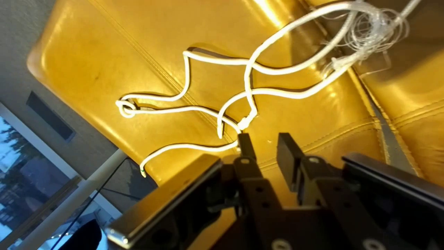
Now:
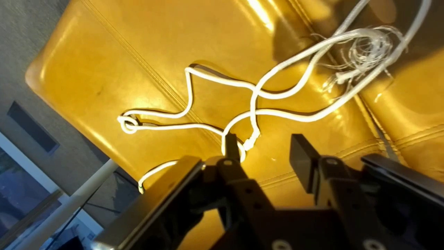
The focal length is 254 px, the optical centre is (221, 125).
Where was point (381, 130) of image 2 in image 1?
[379, 108]
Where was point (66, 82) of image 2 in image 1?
[66, 68]
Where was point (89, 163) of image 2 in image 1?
[104, 149]
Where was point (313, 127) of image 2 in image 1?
[306, 105]
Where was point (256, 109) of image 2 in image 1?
[252, 88]
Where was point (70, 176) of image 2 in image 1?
[87, 162]
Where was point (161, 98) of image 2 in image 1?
[157, 81]
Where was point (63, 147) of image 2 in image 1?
[79, 134]
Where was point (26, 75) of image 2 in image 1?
[27, 63]
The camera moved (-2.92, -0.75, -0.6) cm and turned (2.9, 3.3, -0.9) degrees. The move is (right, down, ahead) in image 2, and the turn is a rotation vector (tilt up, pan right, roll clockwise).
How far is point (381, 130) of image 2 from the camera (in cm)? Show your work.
Match in image 1: (379, 108)
Lens distortion: small
Corrected for the turn = (379, 108) rotated by (-2.9, -3.3, 0.9) degrees = (359, 124)
Disparity in x = 359 - 381 = -22 px
Pixels from centre = 359 - 221 = 138 px
Depth = (focal length · move right - pixels from centre · move ahead) / disparity = (254 · (-2.92) - 138 · (-0.6)) / (-22) = (-741.68 - (-82.8)) / (-22) = -658.88 / (-22) = 29.9 cm
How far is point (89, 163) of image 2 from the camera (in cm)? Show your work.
Match in image 1: (104, 149)
Lens distortion: small
Corrected for the turn = (104, 149) rotated by (-2.9, -3.3, 0.9) degrees = (84, 161)
Disparity in x = 84 - 89 = -5 px, too small to triangulate
Depth by eye ≈ 185.3 cm
